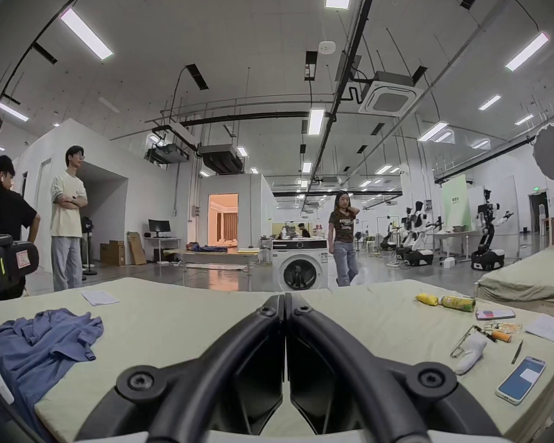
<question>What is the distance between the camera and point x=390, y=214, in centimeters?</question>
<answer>Point x=390, y=214 sits about 813.4 centimeters away.</answer>
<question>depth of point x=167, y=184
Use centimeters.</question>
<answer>Maybe 648.8 centimeters.</answer>
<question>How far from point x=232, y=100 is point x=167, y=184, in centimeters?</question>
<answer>It comes to 363.4 centimeters.</answer>
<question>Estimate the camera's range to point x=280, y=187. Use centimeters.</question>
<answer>Approximately 922.3 centimeters.</answer>
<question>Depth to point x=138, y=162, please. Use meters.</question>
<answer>That's 5.052 meters.</answer>
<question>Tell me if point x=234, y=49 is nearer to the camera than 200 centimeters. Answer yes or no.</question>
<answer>no</answer>
